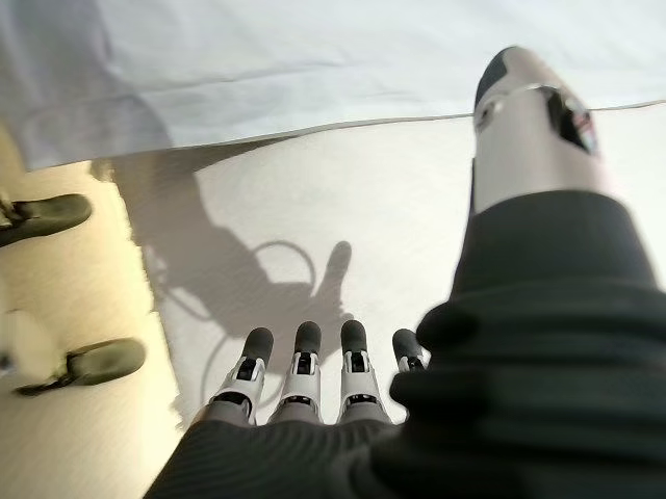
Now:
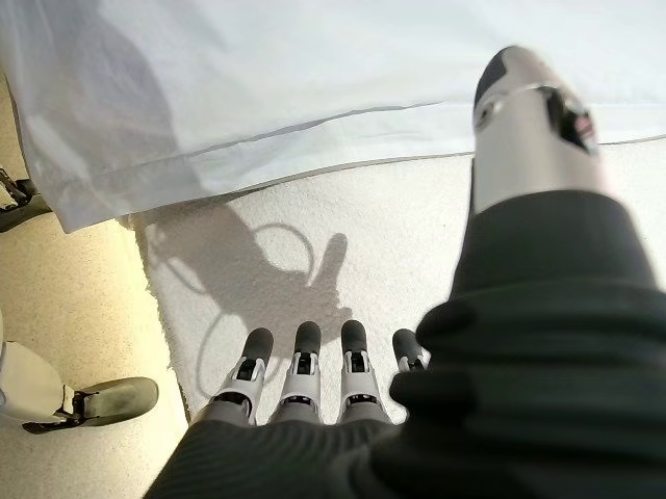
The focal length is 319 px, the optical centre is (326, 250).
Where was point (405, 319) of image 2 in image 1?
[370, 234]
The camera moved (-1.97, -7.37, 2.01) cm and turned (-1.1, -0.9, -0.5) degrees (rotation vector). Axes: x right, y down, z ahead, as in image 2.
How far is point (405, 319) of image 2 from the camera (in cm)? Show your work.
Same point in image 1: (370, 234)
Lens distortion: small
Corrected for the turn = (370, 234) rotated by (1.1, 0.9, 0.5) degrees = (375, 228)
Parallax in y = 228 - 319 = -91 px
Pixels from centre = 228 - 250 = -22 px
Depth = (focal length · move down - pixels from centre · move ahead) / parallax = (319 · (-7.37) - (-22) · 2.01) / (-91) = (-2351.03 - (-44.22)) / (-91) = -2306.81 / (-91) = 25.3 cm
